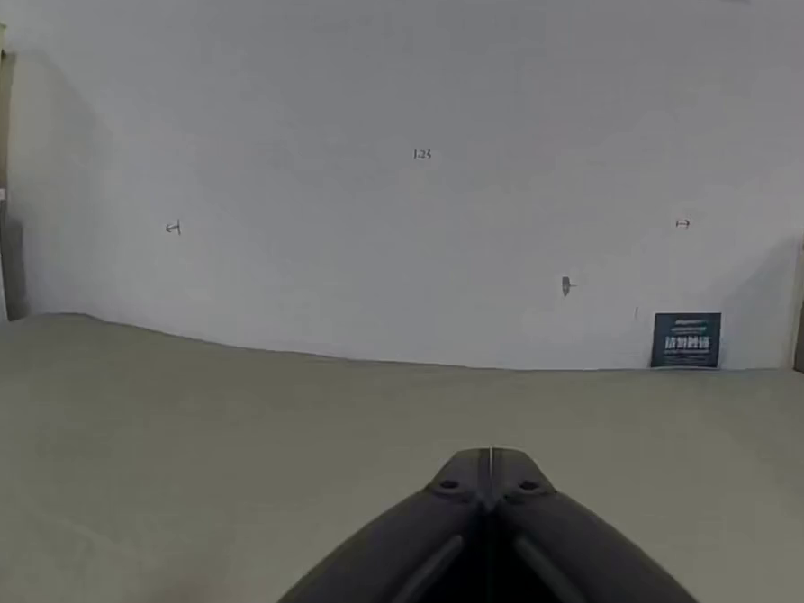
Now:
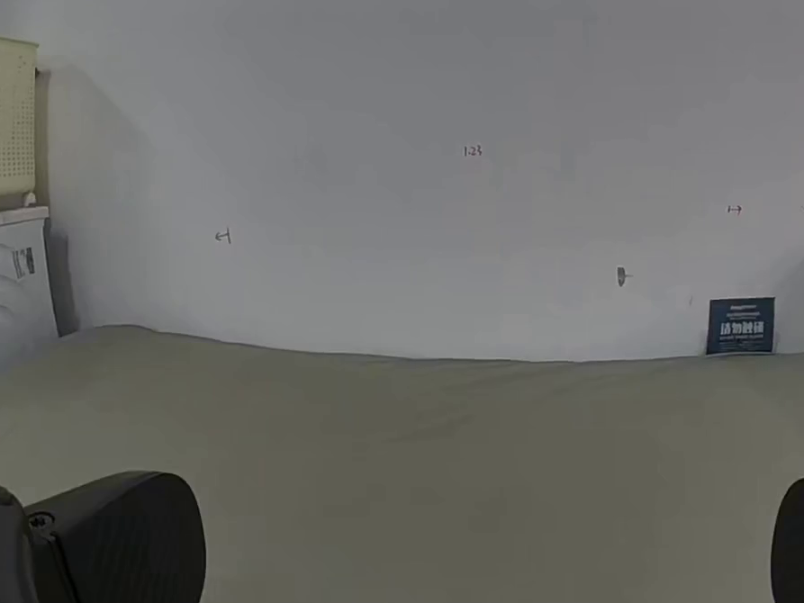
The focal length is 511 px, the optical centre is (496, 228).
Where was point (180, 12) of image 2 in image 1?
[147, 1]
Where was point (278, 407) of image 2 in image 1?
[216, 399]
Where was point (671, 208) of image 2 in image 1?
[619, 220]
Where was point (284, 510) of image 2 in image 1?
[211, 499]
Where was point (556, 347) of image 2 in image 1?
[499, 354]
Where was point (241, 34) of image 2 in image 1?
[204, 27]
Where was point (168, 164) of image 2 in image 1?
[125, 153]
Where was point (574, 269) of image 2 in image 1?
[520, 277]
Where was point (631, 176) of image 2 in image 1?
[580, 187]
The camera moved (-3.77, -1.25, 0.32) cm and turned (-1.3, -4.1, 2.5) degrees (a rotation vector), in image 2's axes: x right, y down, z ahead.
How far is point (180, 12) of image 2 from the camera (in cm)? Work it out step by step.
In image 1: (147, 1)
Lens distortion: too large to triangulate
Depth ≈ 111.2 cm
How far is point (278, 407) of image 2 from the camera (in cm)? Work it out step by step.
In image 1: (216, 399)
Lens distortion: too large to triangulate
Depth ≈ 83.6 cm
